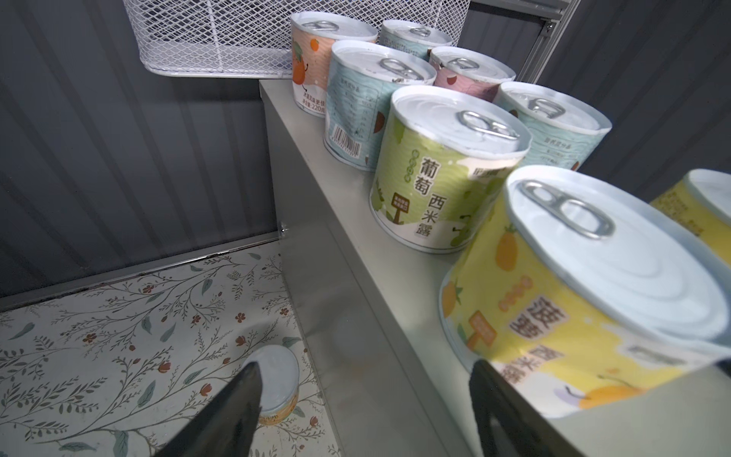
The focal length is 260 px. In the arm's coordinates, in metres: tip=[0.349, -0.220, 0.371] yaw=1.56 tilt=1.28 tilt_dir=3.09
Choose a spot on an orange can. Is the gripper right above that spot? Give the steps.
Orange can: pixel (275, 380)
Spot straight below the gripper: below the picture
Error right in the picture ~ -0.074 m
Error up in the picture ~ 0.082 m
Picture right, in the arm's axes = (cos(yaw), sin(yaw)) = (cos(1.56), sin(1.56)) = (0.011, 1.000)
Picture up, in the arm's axes = (-sin(yaw), cos(yaw)) = (-1.000, 0.011)
Move = error right * picture right + error up * picture up = -0.074 * (0.011, 1.000) + 0.082 * (-1.000, 0.011) = (-0.083, -0.073) m
Goal = tip + move = (0.349, -0.220) + (-0.083, -0.073) = (0.266, -0.293) m
Length of the move = sqrt((-0.083)**2 + (-0.073)**2) = 0.111 m
Lined up (within 0.02 m)? 0.111 >= 0.02, so no
